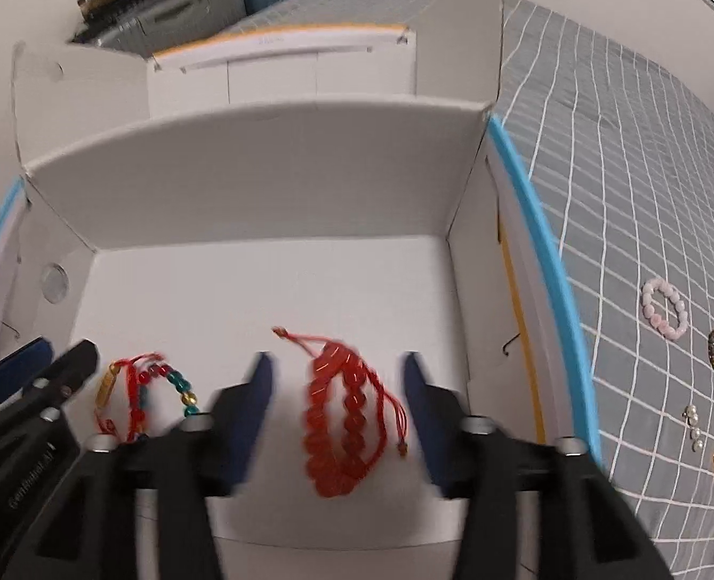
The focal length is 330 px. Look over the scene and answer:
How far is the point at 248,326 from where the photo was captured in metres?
0.218

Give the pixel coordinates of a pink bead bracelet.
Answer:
(664, 307)

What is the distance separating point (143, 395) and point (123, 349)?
45 millimetres

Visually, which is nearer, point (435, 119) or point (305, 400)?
point (435, 119)

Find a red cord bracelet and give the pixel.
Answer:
(354, 422)

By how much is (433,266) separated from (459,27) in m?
0.186

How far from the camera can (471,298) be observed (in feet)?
0.657

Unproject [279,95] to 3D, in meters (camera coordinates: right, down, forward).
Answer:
(-0.090, -0.229, 0.330)

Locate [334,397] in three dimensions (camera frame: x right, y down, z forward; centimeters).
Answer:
(-1.4, 6.7, 19.7)

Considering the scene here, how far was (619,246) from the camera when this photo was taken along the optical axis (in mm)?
259

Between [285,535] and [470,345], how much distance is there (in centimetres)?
16.9

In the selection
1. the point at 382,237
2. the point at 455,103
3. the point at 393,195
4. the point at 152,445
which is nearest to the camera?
the point at 152,445

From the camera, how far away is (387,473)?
0.579 feet

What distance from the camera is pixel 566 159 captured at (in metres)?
0.323

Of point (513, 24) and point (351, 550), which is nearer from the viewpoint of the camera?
point (351, 550)

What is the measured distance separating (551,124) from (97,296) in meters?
0.581

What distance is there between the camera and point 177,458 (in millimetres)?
60

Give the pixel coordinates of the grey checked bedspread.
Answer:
[626, 158]

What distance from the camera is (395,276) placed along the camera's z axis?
0.237 m

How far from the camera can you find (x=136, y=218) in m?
0.212
